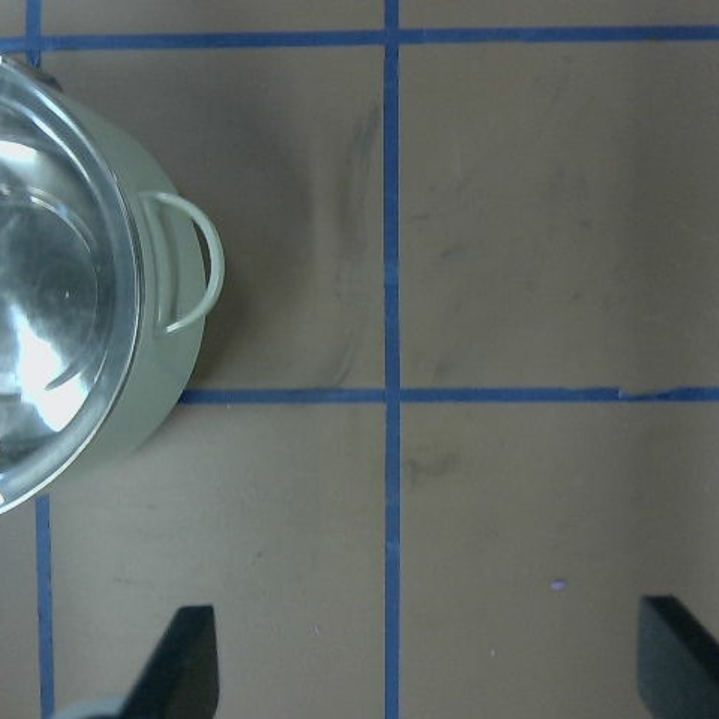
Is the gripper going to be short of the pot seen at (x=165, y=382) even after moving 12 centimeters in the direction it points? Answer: yes
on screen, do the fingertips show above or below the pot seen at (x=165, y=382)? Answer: below
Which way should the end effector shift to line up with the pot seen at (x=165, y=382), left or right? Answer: left
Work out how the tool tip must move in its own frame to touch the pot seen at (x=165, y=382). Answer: left 12.9 centimeters, up 2.4 centimeters and forward 23.6 centimeters
